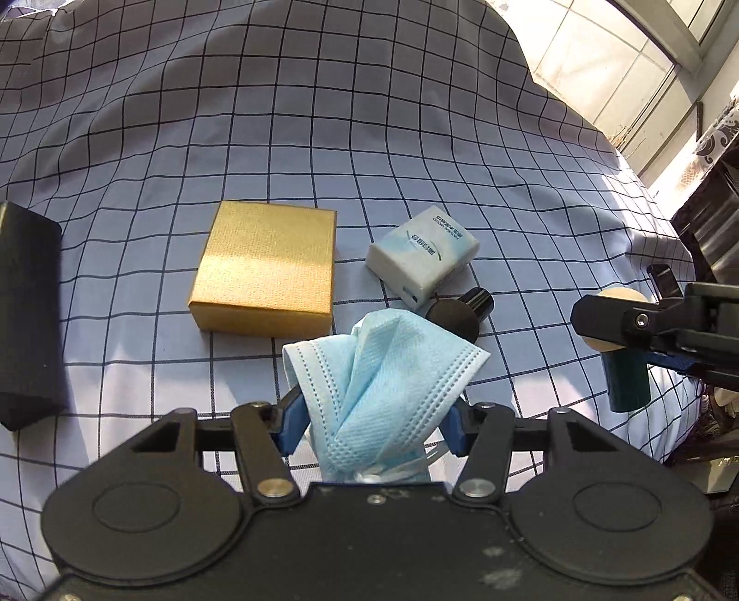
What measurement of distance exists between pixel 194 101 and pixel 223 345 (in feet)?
0.821

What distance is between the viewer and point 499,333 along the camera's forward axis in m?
0.255

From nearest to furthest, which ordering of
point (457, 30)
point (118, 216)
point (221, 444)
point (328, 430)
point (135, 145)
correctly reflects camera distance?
point (221, 444), point (328, 430), point (118, 216), point (135, 145), point (457, 30)

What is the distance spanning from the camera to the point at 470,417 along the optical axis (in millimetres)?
102

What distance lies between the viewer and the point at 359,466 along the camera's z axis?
0.110 meters

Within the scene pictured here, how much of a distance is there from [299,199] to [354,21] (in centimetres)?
21.8

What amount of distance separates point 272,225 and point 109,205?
168mm

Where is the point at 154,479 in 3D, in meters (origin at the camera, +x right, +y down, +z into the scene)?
(-0.046, 0.036, 0.054)

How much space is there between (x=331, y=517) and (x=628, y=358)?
0.141 metres

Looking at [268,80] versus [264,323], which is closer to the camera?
[264,323]

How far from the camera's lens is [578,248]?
0.338m

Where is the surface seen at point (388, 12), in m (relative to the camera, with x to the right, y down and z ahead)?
(0.012, -0.322, 0.280)

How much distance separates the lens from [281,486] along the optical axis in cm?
6.0

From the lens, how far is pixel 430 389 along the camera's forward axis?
113mm

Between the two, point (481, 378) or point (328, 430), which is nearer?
point (328, 430)

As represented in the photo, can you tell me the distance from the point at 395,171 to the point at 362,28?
17.2cm

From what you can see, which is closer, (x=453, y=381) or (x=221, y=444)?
(x=221, y=444)

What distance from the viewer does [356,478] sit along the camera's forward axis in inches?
4.37

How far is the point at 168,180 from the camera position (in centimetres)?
25.3

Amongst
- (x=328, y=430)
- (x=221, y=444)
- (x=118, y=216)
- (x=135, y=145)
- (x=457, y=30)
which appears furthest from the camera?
(x=457, y=30)

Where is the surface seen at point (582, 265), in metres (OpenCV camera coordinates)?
(0.220, -0.043, 0.326)

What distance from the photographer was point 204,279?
183mm

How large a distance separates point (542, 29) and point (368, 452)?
1605 millimetres
